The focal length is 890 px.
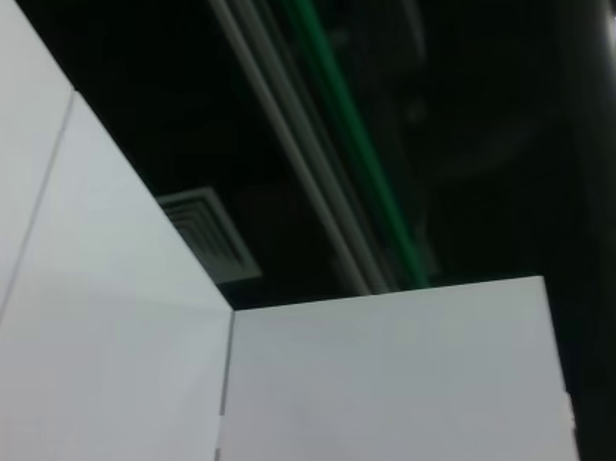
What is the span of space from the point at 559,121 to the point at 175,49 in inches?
52.29

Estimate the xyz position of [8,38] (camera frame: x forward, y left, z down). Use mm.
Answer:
(797, 270, -173)

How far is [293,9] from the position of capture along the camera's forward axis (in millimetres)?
2615

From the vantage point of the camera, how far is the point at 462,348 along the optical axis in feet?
3.46

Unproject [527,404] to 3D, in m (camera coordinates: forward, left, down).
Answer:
(0.989, -0.235, 0.188)

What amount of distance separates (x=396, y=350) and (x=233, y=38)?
5.576ft

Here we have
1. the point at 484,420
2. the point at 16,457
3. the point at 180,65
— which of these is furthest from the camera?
the point at 180,65

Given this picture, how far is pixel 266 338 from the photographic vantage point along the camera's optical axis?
1125 mm

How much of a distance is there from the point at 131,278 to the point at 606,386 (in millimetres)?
3664

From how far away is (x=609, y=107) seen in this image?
3051mm

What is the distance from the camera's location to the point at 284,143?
2.79 metres

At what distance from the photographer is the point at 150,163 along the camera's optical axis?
9.985ft

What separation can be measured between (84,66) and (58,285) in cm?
211.0

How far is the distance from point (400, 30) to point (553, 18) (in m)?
0.47

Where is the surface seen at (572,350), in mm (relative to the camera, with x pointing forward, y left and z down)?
(4004, -1150, 522)

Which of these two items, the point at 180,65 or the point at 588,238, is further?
the point at 588,238

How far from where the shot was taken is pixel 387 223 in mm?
3152

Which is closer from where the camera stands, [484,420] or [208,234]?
[484,420]

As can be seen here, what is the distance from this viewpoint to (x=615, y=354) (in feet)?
13.21

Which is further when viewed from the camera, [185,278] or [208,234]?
[208,234]

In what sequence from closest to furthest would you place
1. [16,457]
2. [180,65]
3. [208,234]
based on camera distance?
[16,457] → [180,65] → [208,234]

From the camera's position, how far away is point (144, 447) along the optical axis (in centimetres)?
86.9

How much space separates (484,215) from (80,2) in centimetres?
168.3
